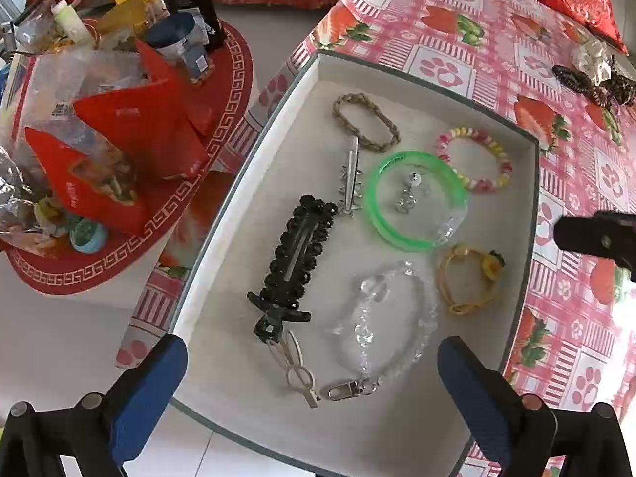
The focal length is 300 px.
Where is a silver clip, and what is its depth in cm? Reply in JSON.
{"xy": [358, 387], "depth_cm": 18.7}
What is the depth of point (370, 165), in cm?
22.3
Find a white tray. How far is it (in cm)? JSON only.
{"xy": [404, 436], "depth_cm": 17.7}
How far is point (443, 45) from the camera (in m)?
0.27
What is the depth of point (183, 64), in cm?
43.6
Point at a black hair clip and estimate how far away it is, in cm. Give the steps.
Location: (309, 224)
Opposite edges: (269, 341), (307, 194)
Size in pixels = √((307 - 269)² + (341 - 194)²) = 152 px
True size ≈ 10.5 cm
Distance = focal length · true size / size in pixels = 300 · 10.5 / 152 = 20.7 cm
